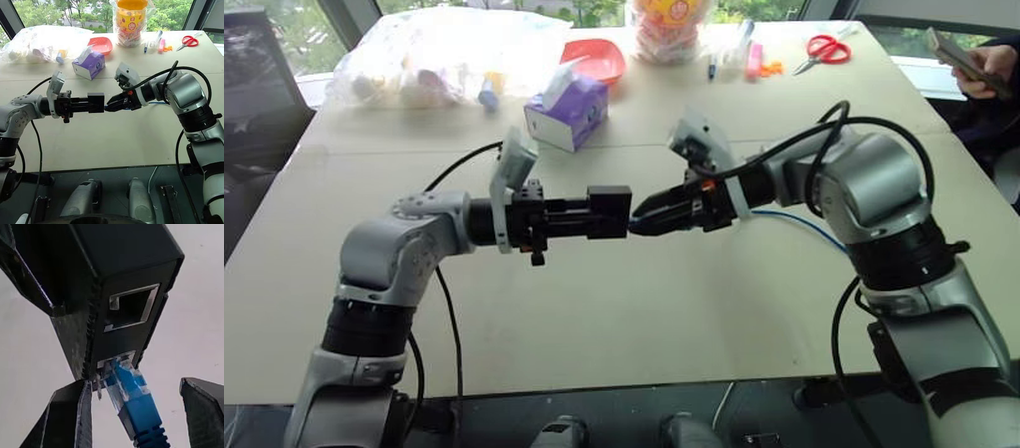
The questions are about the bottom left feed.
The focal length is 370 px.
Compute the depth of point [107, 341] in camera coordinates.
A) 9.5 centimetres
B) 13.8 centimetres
A)
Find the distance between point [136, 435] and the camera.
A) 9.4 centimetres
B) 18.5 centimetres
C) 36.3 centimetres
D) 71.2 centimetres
A)
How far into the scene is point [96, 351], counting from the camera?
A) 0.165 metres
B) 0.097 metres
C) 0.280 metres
B)
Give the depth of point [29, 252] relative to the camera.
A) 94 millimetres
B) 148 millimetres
A)
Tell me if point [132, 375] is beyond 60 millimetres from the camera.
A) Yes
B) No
A)
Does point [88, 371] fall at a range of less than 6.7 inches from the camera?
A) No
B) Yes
B)
